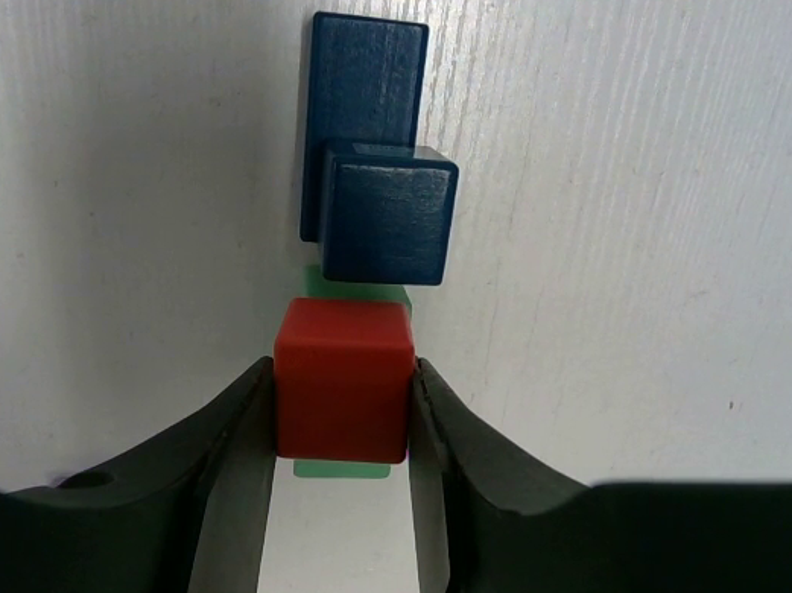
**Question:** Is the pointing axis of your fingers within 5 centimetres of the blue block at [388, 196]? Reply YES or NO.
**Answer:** YES

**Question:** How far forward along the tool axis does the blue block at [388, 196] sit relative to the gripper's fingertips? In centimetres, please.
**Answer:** 2.3

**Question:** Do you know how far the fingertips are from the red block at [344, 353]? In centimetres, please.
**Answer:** 1.9

